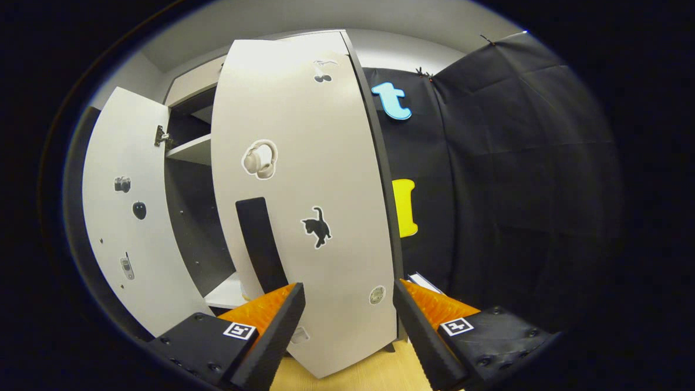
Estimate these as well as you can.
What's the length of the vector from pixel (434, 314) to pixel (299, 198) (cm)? As the crow flies, pixel (434, 314) to pixel (299, 198) is 23.0 cm.
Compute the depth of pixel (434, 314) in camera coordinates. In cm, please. Looking through the camera, pixel (434, 314) is about 7.7 cm away.
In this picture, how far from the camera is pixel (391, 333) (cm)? The range from the camera to pixel (391, 333) is 33.4 cm.
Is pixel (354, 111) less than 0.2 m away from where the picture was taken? no
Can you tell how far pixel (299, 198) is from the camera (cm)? The camera is separated from pixel (299, 198) by 26.1 cm.
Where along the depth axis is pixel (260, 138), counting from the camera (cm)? In camera coordinates, pixel (260, 138) has a depth of 23.1 cm.
